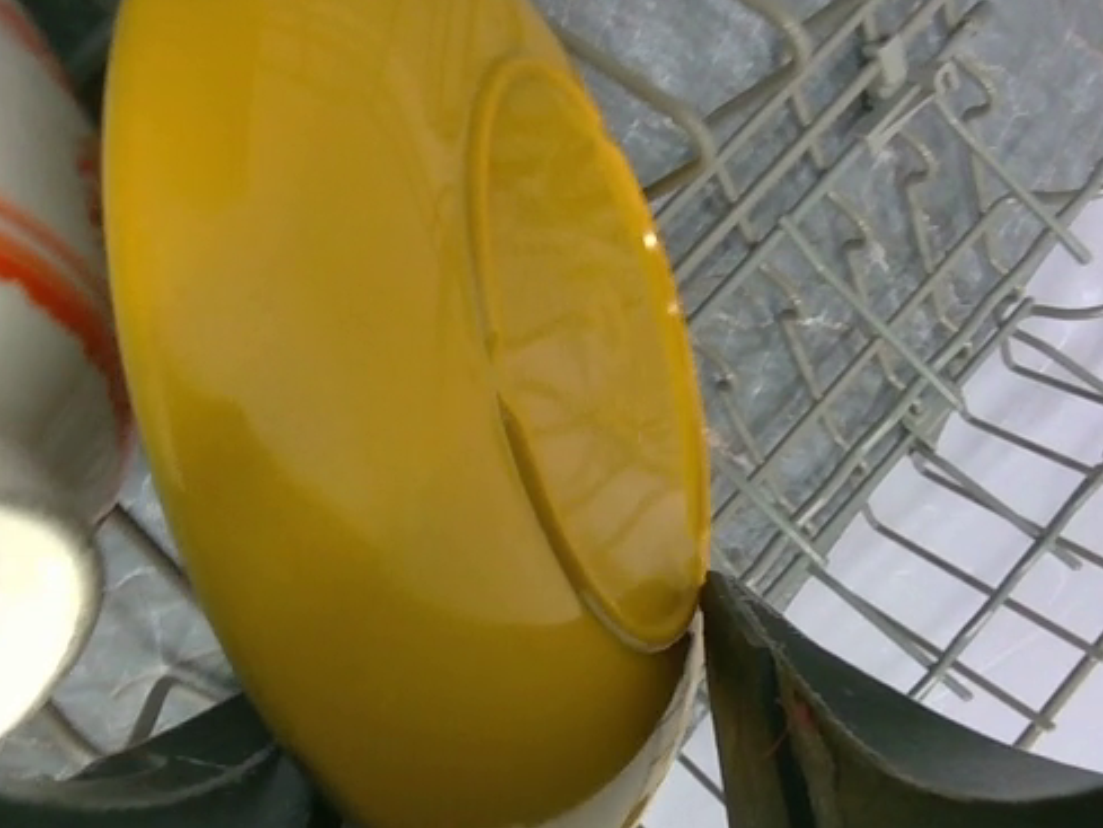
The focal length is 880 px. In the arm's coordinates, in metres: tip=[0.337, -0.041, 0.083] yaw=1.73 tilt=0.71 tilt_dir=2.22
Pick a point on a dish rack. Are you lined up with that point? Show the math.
Dish rack: at (867, 156)
Where the gripper would land if lowered vertically: (569, 591)
Offset right in the image ≈ 0.153 m
Offset up in the image ≈ 0.040 m
Image right, in the arm's axes = (cos(yaw), sin(yaw)) = (cos(1.73), sin(1.73)) = (-0.159, 0.987)
Image up, in the arm's axes = (-sin(yaw), cos(yaw)) = (-0.987, -0.159)
Move = offset right · image right + offset up · image up = 0.153 · (-0.159, 0.987) + 0.040 · (-0.987, -0.159) = (-0.064, 0.145) m
New position = tip + move = (0.337, -0.041) + (-0.064, 0.145) = (0.273, 0.104) m
Length of the move = √((-0.064)² + 0.145²) = 0.158 m
Lined up (within 0.02 m)? 0.158 ≥ 0.02, so no
